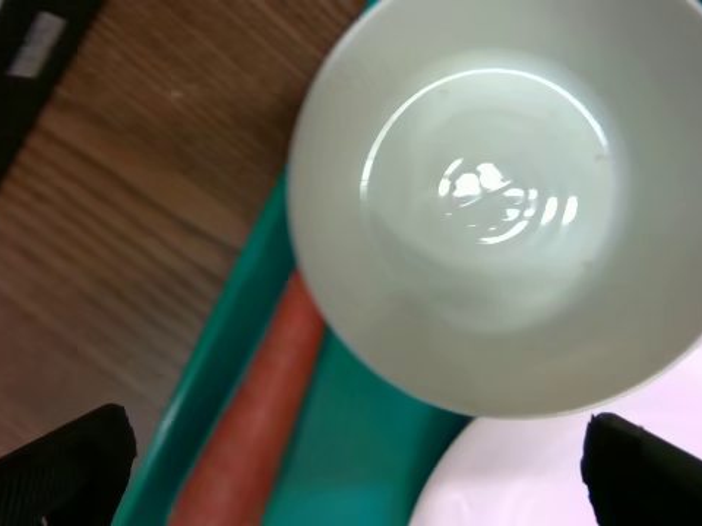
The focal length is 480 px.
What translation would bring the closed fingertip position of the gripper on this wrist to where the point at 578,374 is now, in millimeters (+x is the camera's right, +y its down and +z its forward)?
(64, -2, 39)

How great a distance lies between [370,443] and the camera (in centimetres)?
18.1

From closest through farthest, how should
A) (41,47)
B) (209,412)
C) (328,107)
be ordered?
(328,107) → (41,47) → (209,412)

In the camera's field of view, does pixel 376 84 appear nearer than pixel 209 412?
Yes

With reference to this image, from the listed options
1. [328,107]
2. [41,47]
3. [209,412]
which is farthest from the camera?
[209,412]

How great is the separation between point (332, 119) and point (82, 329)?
0.134 m

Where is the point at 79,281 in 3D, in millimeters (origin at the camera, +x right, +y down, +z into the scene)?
(-104, 7, 184)

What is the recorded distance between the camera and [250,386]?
169 millimetres

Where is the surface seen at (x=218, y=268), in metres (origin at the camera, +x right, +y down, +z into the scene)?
(-0.050, 0.002, 0.179)

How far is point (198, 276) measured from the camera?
18.0 cm

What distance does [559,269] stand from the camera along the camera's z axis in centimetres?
16.3

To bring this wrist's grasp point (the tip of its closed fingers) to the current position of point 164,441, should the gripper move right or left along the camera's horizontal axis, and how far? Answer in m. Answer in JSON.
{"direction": "left", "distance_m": 0.069}

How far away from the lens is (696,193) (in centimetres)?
13.6

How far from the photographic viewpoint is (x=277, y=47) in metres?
0.167

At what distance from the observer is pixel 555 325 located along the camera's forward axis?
153 mm

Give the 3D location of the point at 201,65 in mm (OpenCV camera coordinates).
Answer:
(-53, -71, 170)

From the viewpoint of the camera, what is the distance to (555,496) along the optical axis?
0.175 meters

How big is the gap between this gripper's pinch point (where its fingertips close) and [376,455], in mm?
96

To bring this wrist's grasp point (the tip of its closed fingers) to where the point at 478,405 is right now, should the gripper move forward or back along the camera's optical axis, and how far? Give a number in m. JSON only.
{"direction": "forward", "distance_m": 0.032}

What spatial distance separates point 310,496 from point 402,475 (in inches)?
1.47

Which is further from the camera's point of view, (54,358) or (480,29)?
(54,358)

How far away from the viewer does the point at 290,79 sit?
6.62 inches

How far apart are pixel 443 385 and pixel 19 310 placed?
166mm

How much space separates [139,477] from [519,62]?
0.635 ft

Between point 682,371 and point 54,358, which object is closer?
point 682,371

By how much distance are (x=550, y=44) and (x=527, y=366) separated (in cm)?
9.6

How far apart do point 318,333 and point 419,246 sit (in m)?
0.048
